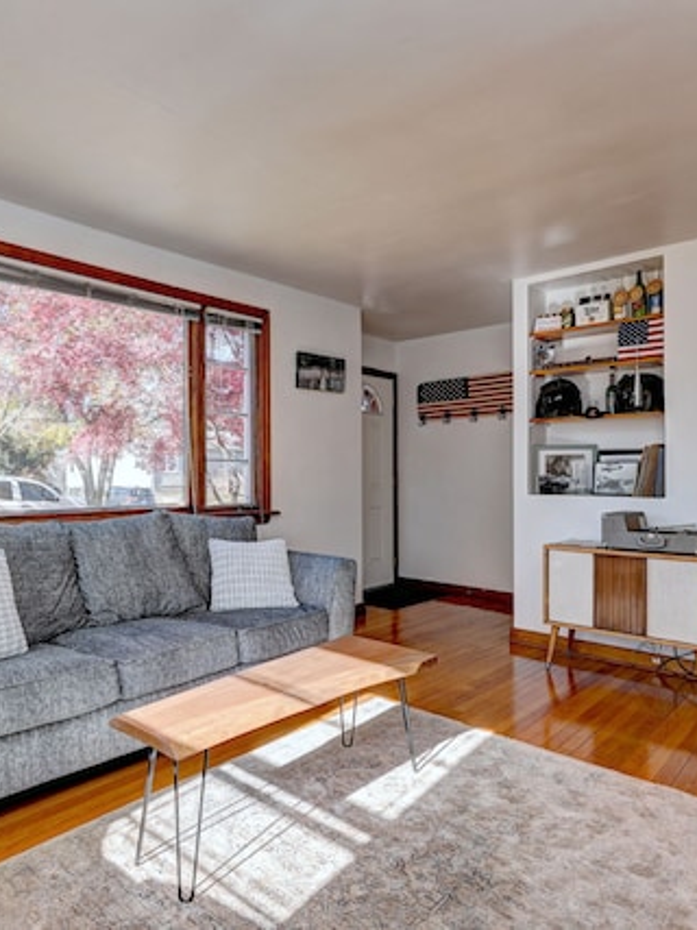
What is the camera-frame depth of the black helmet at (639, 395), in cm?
408.2
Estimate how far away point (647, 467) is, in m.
3.95
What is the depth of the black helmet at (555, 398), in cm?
437.9
